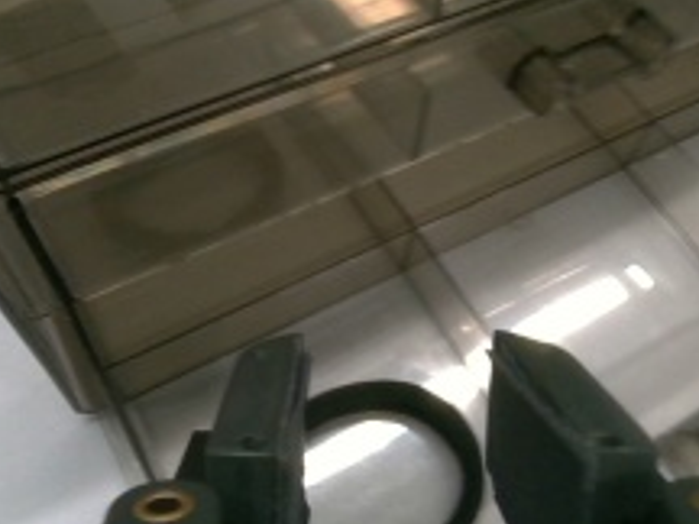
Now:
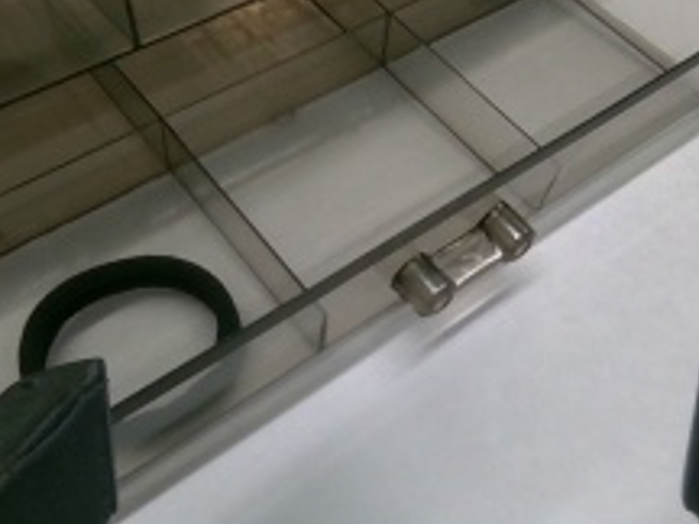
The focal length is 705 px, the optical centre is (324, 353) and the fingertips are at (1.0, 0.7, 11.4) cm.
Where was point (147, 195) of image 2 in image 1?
[375, 301]
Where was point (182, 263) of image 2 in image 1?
[423, 392]
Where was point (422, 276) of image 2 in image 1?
[693, 448]
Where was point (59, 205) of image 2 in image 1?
[292, 308]
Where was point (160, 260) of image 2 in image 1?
[398, 386]
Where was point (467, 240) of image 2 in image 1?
out of view
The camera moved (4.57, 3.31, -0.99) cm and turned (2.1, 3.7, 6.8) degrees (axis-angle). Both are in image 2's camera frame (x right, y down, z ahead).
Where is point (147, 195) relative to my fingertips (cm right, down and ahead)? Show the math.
In image 1: (375, 301)
Lens distortion: small
Without the rotation = (375, 301) rotated by (-2.1, -3.7, -6.8) degrees = (324, 324)
Parallax in x = 324 - 147 = 177 px
Pixels from centre = 324 - 324 = 0 px
Depth = (focal length × move right - pixels from centre × move ahead) / parallax = (705 × 4.57 - 0 × (-0.99)) / 177 = (3221.85 - 0) / 177 = 3221.85 / 177 = 18.2 cm
Right of the camera = (x - centre x) × depth / focal length = (147 - 324) × 18.2 / 705 = -4.6 cm
Down from the camera = (y - centre y) × depth / focal length = (195 - 353) × 18.2 / 705 = -4.1 cm
Offset = (right, down, depth) - fingertips = (-4.6, -4.1, 18.2) - (1.0, 0.7, 11.4) = (-5.6, -4.8, 6.8) cm
Would closing now pinch that exact spot? no
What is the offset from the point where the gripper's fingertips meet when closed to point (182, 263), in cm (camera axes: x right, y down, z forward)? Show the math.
In image 1: (423, 392)
Lens distortion: small
Without the rotation = (423, 392) rotated by (-2.1, -3.7, -6.8) degrees = (383, 408)
Parallax in x = 383 - 182 = 201 px
Pixels from centre = 383 - 324 = 59 px
Depth = (focal length × move right - pixels from centre × move ahead) / parallax = (705 × 4.57 - 59 × (-0.99)) / 201 = (3221.85 - (-58.41)) / 201 = 3280.26 / 201 = 16.3 cm
Right of the camera = (x - centre x) × depth / focal length = (182 - 324) × 16.3 / 705 = -3.3 cm
Down from the camera = (y - centre y) × depth / focal length = (263 - 353) × 16.3 / 705 = -2.1 cm
Offset = (right, down, depth) - fingertips = (-3.3, -2.1, 16.3) - (1.0, 0.7, 11.4) = (-4.3, -2.8, 4.9) cm
Would closing now pinch that exact spot? no
